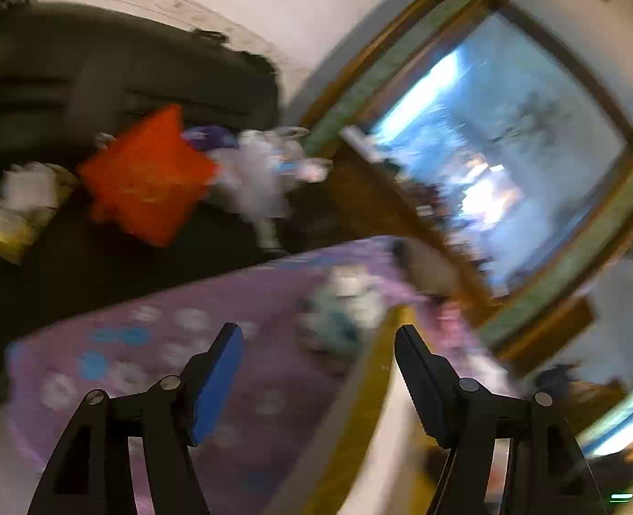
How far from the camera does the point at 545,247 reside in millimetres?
1078

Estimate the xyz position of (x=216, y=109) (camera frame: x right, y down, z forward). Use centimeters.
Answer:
(-40.9, -60.6, 97.5)

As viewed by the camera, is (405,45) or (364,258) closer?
(364,258)

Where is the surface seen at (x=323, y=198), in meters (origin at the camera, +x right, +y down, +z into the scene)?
(0.037, -0.300, 1.402)

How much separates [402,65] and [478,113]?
480 mm

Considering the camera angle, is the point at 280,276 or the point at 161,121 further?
the point at 161,121

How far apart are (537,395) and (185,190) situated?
0.72m

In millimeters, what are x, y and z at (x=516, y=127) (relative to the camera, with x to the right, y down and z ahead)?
(1057, -692, 1083)

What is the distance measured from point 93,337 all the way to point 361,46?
1.69 meters

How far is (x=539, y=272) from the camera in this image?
40.91 inches

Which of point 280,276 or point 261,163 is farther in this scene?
point 261,163

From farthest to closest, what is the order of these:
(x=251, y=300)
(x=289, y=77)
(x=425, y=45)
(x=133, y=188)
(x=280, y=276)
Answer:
(x=289, y=77) > (x=425, y=45) > (x=133, y=188) > (x=280, y=276) > (x=251, y=300)

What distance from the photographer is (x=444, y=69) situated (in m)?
1.20

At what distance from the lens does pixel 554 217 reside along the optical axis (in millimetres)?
1064

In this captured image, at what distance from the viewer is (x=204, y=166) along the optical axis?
0.72 m

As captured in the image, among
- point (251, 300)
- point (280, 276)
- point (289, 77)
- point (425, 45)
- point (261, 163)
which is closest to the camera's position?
point (251, 300)

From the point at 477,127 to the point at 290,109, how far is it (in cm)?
113.6

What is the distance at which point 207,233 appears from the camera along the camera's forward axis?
803mm

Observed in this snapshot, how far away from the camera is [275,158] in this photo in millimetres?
1062

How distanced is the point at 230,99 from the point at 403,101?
0.97 m

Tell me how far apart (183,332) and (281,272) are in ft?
0.52

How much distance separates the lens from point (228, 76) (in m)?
0.93

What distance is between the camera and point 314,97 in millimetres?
1541
